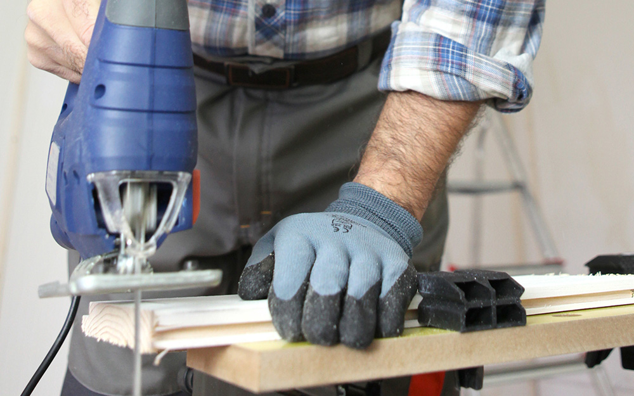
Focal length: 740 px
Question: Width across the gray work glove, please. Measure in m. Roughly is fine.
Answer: 0.11m

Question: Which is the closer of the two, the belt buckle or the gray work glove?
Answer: The gray work glove, I think.

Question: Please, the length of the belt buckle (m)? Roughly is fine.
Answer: 0.08m end to end.

